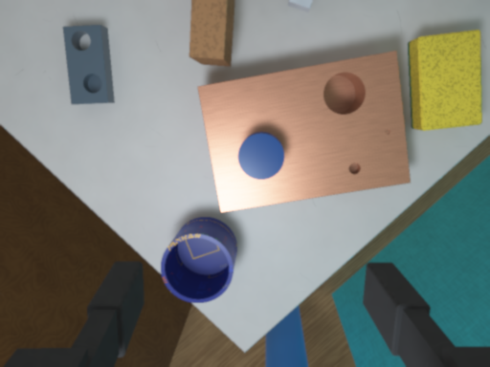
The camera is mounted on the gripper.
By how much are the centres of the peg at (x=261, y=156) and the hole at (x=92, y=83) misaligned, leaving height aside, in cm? 21.9
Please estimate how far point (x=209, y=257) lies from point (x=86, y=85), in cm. 26.7
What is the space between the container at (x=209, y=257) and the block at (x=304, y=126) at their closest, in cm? 2.6
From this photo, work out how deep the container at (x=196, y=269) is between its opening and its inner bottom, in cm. 7.3
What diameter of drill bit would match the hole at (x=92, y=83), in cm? 2.3
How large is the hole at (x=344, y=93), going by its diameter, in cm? 4.6
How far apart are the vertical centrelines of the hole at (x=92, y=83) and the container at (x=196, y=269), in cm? 24.9
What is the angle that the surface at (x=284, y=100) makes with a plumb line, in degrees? 90
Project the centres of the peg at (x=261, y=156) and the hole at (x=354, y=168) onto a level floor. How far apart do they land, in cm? 10.6
